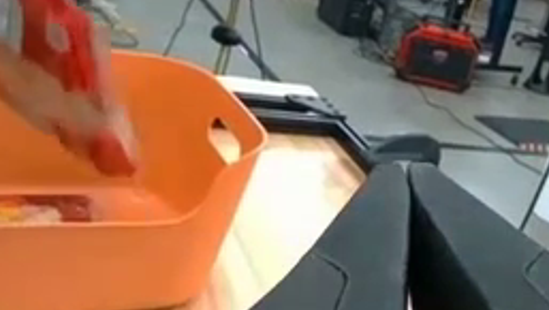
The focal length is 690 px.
Relative to the camera, is point <257, 137> farther off than point <543, 97>? Answer: no
Is point <169, 283> or is point <509, 234> the farther one from the camera? Answer: point <169, 283>
Point <174, 197> vs point <349, 48>: is the first one farther from the camera? Answer: no
Could you estimate how far point <494, 304> is from the camera in millimeters? Number only. Answer: 64
